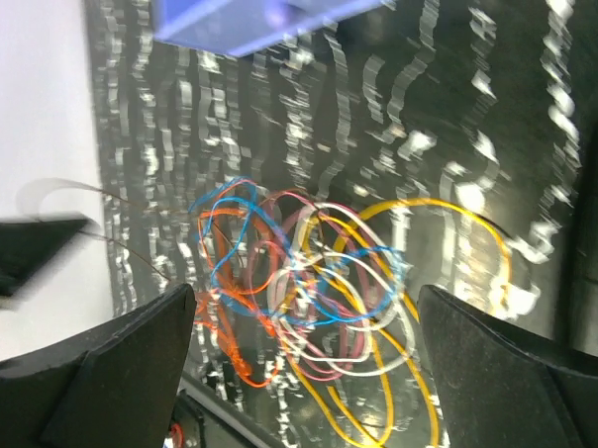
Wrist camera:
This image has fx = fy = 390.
Compared with the fingertips, the blue box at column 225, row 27 sits off to the side by 6.2 centimeters to the left.
The remaining forward travel before the fingers are even with the blue box is 23.2 centimeters.
